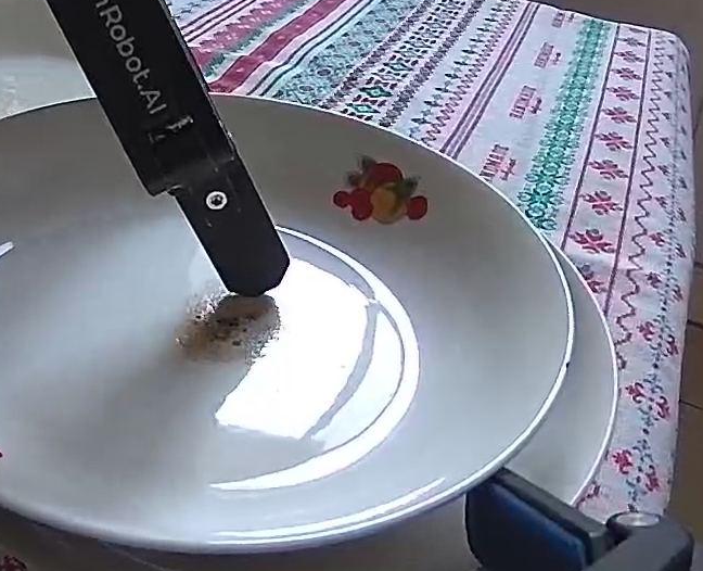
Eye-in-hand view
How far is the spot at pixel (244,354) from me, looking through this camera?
The range from the camera to the spot at pixel (244,354) is 173 mm.
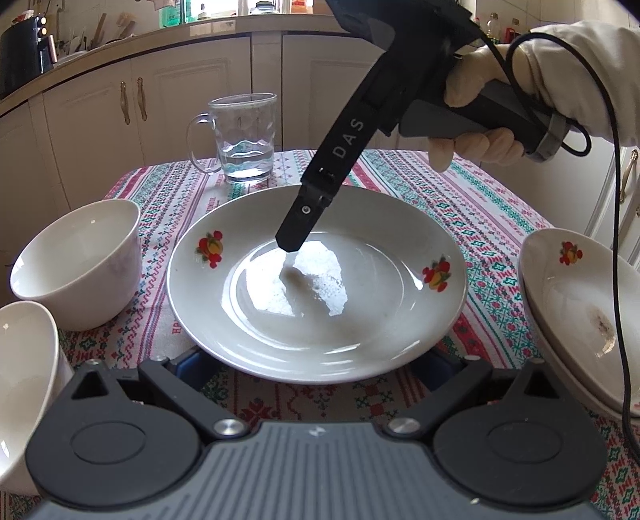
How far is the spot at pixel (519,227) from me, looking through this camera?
The range from the camera to the spot at pixel (519,227) is 272 mm.
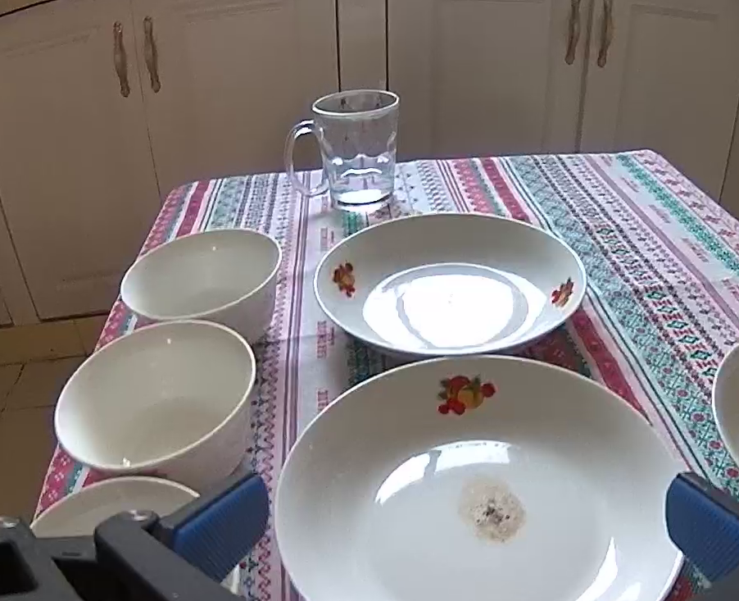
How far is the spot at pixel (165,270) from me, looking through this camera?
The range from the camera to the spot at pixel (165,270) is 414 mm.
